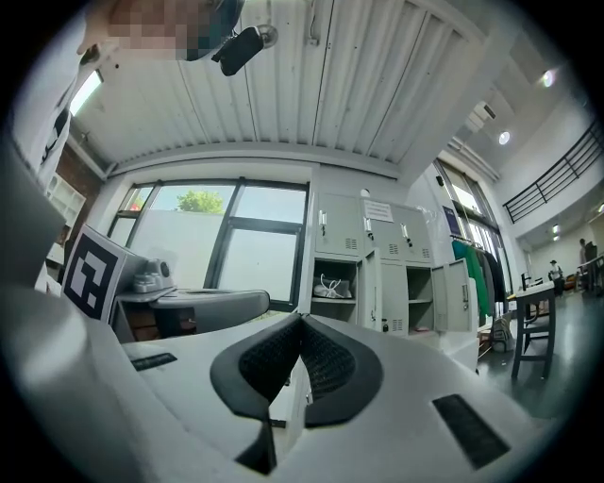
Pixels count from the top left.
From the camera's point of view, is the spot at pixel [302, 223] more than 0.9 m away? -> yes
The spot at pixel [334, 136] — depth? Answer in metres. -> approximately 1.5 m
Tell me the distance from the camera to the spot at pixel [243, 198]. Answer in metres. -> approximately 1.8 m
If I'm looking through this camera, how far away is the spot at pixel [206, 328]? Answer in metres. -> approximately 0.1 m
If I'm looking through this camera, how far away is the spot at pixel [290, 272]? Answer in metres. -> approximately 1.4 m
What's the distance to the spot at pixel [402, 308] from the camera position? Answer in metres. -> approximately 0.7 m
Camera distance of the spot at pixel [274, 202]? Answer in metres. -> approximately 1.8 m
